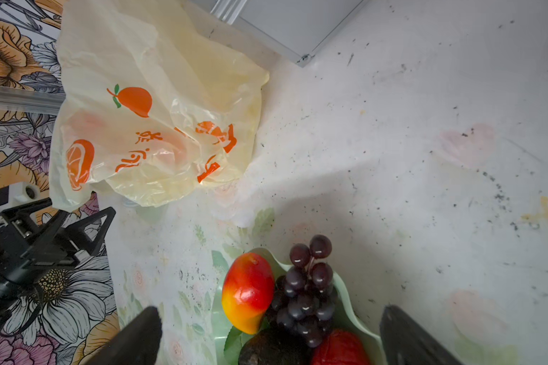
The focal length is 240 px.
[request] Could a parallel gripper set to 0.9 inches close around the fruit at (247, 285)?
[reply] nope
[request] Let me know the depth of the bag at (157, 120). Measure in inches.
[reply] 10.6 inches
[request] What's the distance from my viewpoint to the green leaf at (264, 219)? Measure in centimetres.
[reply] 31.8 centimetres
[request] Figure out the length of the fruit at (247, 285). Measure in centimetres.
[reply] 6.8 centimetres
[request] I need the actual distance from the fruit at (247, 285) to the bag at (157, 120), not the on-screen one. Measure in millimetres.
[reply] 194 millimetres
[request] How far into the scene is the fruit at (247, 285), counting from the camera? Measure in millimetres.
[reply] 213 millimetres
